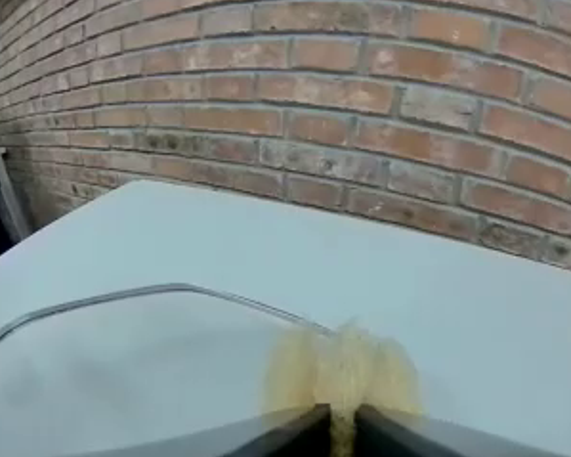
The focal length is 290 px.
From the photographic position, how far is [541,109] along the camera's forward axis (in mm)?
310

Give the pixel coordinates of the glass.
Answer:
(128, 348)

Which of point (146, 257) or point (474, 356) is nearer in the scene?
point (474, 356)

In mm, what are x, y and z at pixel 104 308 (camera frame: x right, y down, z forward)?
(-182, 74, 264)

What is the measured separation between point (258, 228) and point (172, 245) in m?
0.11

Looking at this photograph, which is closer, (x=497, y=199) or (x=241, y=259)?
(x=241, y=259)

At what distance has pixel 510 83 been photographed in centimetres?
31.9

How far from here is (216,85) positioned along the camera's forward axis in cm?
54.7

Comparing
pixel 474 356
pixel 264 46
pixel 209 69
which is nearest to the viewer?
pixel 474 356

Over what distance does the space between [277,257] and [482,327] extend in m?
0.23

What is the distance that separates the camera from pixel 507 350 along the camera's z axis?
193 mm

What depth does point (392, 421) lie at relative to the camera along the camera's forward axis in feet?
0.27

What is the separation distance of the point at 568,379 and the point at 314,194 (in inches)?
18.81

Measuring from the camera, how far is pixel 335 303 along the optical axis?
263 mm

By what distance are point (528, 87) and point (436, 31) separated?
0.15m

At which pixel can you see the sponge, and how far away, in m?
(344, 373), 0.107 m

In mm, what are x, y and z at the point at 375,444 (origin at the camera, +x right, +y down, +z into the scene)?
(28, 73, 77)

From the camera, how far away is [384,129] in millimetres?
438

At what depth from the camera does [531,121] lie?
0.32 metres
